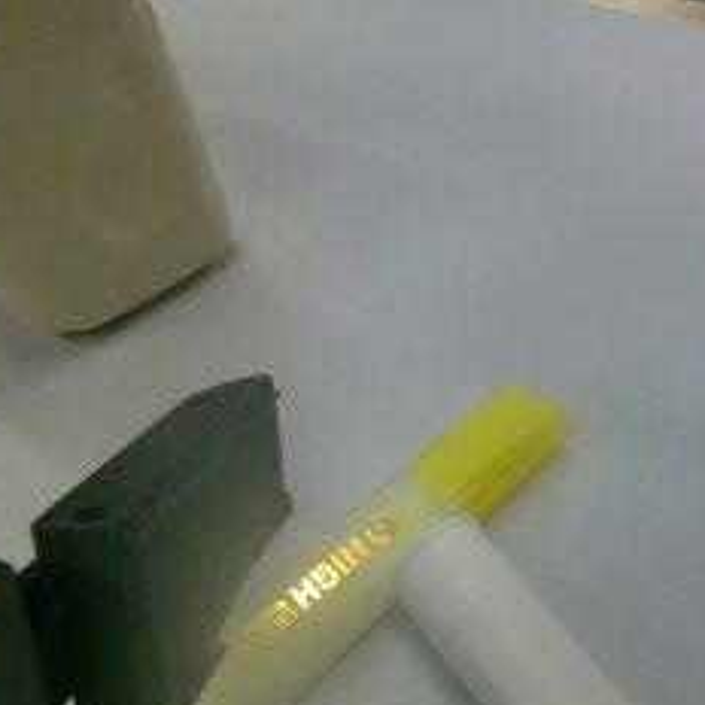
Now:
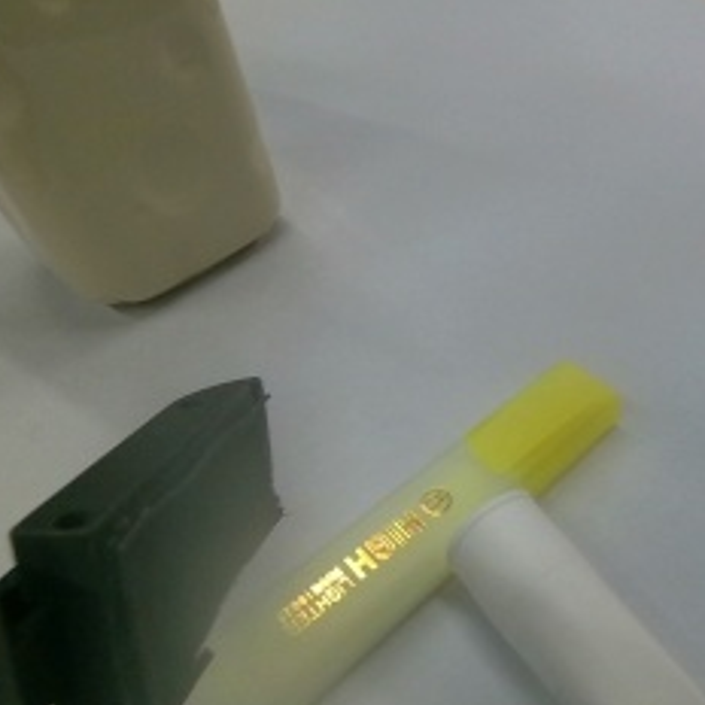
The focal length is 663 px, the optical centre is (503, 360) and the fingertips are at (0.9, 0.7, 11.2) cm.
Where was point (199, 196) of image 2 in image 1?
[145, 223]
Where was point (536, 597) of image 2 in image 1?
[476, 623]
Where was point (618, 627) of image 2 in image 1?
[556, 651]
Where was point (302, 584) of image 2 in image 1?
[248, 615]
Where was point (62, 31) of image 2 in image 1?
out of view
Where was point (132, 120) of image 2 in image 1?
[73, 149]
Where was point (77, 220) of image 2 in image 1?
[18, 251]
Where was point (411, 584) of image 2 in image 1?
[357, 612]
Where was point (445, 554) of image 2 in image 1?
[389, 581]
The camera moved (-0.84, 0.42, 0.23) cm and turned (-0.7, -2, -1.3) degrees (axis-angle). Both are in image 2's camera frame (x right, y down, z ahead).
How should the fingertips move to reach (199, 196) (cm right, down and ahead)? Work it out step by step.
Match in image 1: (145, 223)
Lens distortion: small
Corrected for the turn = (145, 223) rotated by (0.7, 2, 1.3) degrees = (177, 209)
Shift in x = 177 - 199 = -22 px
Pixels from centre = 177 - 503 = -326 px
Depth = (focal length * move right - pixels from centre * move ahead) / shift = (663 * (-0.84) - (-326) * 0.23) / (-22) = (-556.92 - (-74.98)) / (-22) = -481.94 / (-22) = 21.9 cm
Right of the camera = (x - centre x) * depth / focal length = (199 - 503) * 21.9 / 663 = -10.0 cm
Down from the camera = (y - centre y) * depth / focal length = (196 - 360) * 21.9 / 663 = -5.4 cm
From the fingertips = (right, down, depth) - fingertips = (-10.0, -5.4, 21.9) - (0.9, 0.7, 11.2) = (-10.9, -6.1, 10.7) cm
Would closing now pinch that exact spot? no
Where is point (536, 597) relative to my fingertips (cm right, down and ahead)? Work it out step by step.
Match in image 1: (476, 623)
Lens distortion: small
Corrected for the turn = (476, 623) rotated by (0.7, 2, 1.3) degrees = (493, 613)
Shift in x = 493 - 536 = -43 px
Pixels from centre = 493 - 503 = -10 px
Depth = (focal length * move right - pixels from centre * move ahead) / shift = (663 * (-0.84) - (-10) * 0.23) / (-43) = (-556.92 - (-2.3)) / (-43) = -554.62 / (-43) = 12.9 cm
Right of the camera = (x - centre x) * depth / focal length = (536 - 503) * 12.9 / 663 = 0.6 cm
Down from the camera = (y - centre y) * depth / focal length = (597 - 360) * 12.9 / 663 = 4.6 cm
From the fingertips = (right, down, depth) - fingertips = (0.6, 4.6, 12.9) - (0.9, 0.7, 11.2) = (-0.3, 3.9, 1.7) cm
Would closing now pinch that exact spot? no
